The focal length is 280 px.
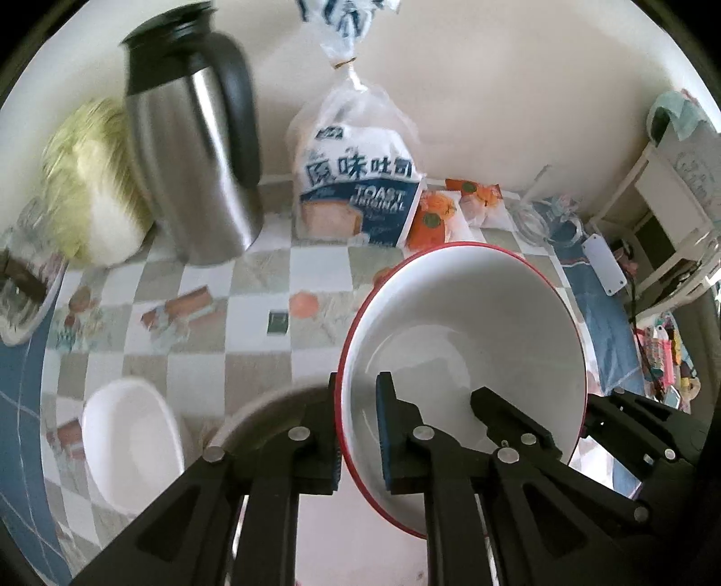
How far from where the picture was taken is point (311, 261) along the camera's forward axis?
1.001ft

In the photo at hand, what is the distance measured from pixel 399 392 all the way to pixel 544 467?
8.3 cm

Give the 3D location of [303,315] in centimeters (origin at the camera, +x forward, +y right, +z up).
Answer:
(27.5, -5.6, -0.6)

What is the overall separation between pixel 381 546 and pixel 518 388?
7.39 inches

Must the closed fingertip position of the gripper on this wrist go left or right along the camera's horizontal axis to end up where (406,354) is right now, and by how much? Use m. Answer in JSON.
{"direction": "right", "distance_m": 0.025}

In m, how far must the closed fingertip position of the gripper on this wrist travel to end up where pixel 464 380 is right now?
0.06

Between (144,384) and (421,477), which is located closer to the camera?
(421,477)

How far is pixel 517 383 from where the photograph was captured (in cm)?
13.0

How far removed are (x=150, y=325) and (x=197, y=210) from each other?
138 millimetres

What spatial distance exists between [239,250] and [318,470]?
0.927ft

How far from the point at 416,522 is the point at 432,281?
0.313ft

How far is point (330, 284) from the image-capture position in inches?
11.61

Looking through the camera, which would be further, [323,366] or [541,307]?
[323,366]

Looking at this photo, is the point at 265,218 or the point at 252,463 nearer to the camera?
the point at 252,463

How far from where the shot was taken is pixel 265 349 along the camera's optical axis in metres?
0.25

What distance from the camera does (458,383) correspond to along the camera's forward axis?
0.14 m

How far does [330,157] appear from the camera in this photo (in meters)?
0.21

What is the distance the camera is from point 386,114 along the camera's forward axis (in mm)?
202

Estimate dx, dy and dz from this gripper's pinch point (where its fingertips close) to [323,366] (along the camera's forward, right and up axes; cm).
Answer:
(12.6, -3.3, -1.9)

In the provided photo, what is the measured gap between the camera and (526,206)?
14.14 inches

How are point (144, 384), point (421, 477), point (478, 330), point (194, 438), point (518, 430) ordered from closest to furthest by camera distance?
point (421, 477) → point (518, 430) → point (478, 330) → point (144, 384) → point (194, 438)

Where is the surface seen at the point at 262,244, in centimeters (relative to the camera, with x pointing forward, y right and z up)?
(31.0, -11.5, 7.8)

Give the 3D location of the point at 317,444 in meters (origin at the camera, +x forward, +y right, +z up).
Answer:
(0.077, -0.013, -0.041)

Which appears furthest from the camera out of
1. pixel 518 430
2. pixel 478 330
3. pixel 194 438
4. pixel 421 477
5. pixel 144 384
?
pixel 194 438

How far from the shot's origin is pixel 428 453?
2.77 inches

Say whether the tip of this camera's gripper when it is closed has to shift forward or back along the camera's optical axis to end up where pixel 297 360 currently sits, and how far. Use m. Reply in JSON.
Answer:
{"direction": "forward", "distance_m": 0.124}

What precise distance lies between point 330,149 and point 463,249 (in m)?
0.16
